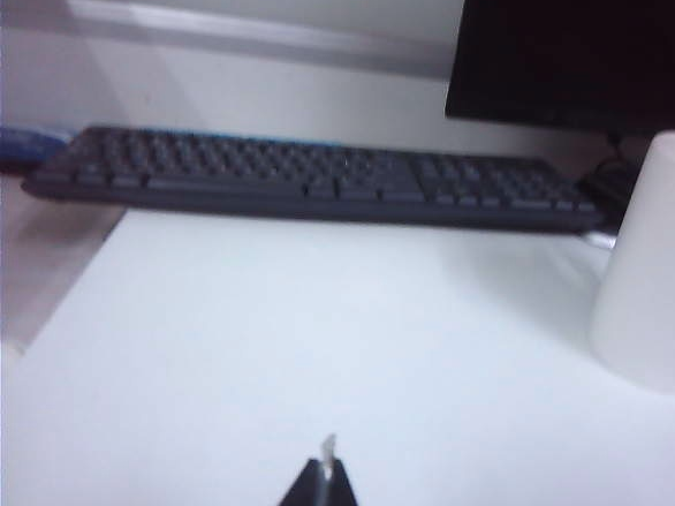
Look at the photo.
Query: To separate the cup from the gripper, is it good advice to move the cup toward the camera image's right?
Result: yes
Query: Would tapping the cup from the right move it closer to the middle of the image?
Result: yes
